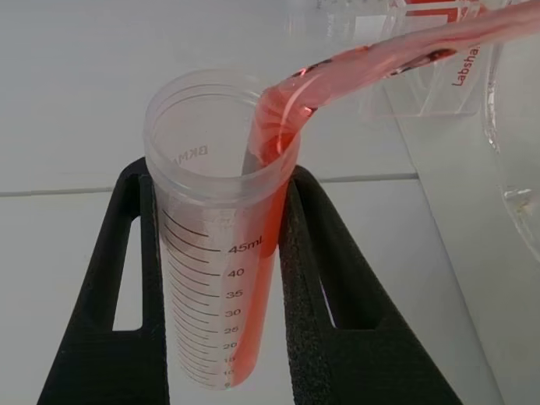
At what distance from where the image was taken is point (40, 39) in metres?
0.48

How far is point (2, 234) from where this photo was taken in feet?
1.23

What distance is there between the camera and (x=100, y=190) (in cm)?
40.7

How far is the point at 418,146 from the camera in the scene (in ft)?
1.47

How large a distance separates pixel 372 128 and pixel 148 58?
223mm

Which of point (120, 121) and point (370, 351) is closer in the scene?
point (370, 351)

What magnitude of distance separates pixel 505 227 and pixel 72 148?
0.33 metres

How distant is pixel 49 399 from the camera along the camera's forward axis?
0.216 feet

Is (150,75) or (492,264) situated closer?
(492,264)

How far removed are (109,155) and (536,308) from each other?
32.4cm

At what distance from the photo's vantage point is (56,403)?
0.07 meters

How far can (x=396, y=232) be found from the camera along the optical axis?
41.7cm

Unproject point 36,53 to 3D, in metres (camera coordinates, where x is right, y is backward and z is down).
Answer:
(-0.234, -0.470, -0.151)

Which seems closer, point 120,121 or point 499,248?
point 499,248

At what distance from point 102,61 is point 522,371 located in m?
0.42

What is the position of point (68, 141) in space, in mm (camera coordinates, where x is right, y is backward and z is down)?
(-180, -424, -55)

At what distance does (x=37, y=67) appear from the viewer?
1.515 feet
